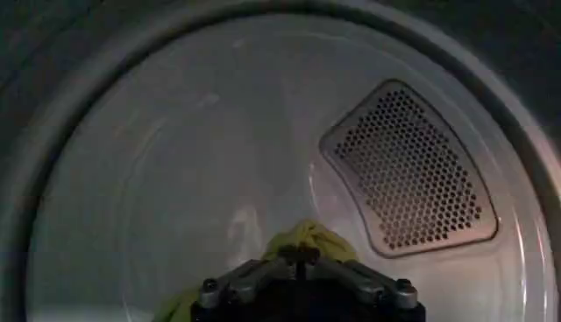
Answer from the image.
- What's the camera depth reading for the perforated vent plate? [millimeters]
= 383
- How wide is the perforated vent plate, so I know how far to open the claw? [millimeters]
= 162
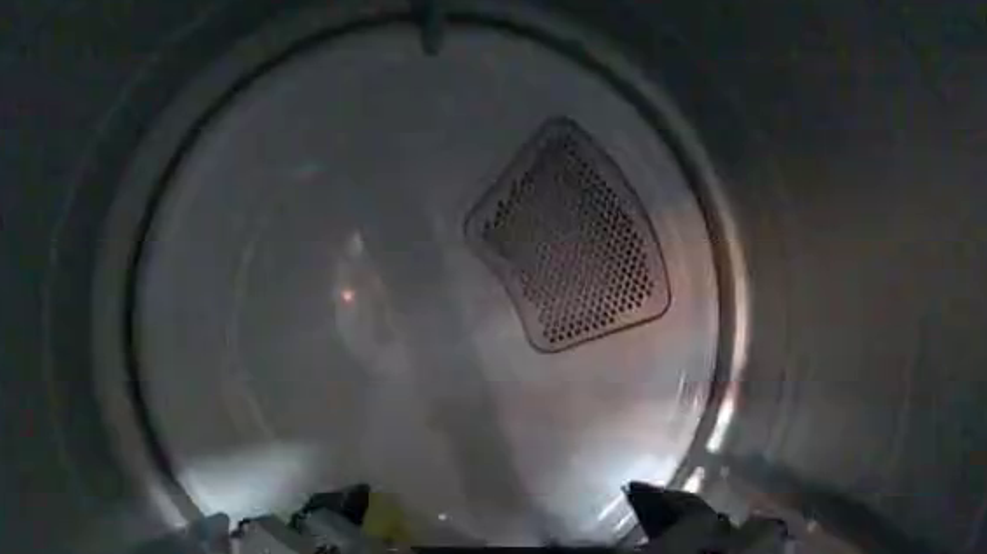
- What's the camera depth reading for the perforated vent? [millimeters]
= 628
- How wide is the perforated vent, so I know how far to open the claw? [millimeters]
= 173
